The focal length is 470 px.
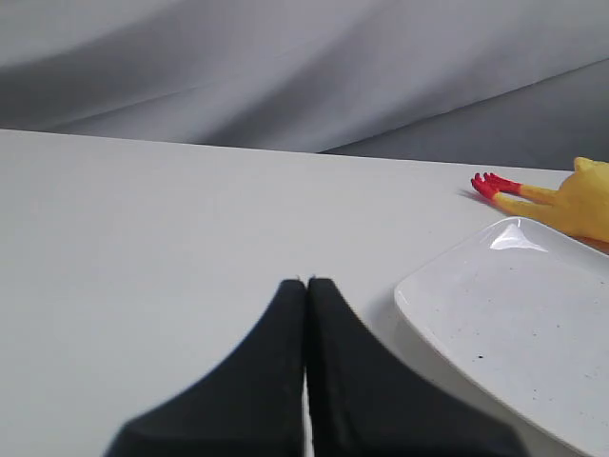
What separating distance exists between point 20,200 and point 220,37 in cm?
42.4

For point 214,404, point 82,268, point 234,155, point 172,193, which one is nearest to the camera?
point 214,404

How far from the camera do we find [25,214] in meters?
0.520

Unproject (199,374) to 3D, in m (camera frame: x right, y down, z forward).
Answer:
(-0.075, 0.121, 0.340)

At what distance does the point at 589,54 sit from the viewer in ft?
2.582

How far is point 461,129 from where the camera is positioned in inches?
33.90

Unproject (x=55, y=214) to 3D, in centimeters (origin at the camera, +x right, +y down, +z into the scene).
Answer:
(-27.3, 0.8, 52.3)

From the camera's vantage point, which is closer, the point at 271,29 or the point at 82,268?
the point at 82,268

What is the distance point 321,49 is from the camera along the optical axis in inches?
31.41

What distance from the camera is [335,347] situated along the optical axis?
0.273 feet

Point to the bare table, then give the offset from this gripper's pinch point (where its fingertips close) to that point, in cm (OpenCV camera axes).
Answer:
[144,248], offset (-16.1, 1.0, 35.2)

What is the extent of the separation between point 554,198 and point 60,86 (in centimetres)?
84.4

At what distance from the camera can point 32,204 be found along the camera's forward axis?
53.9 cm

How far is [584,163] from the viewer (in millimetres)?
498

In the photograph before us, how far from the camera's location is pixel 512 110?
0.841 metres

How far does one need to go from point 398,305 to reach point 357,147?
1.743ft

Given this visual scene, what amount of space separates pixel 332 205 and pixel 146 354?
0.281 metres

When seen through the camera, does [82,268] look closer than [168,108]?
Yes
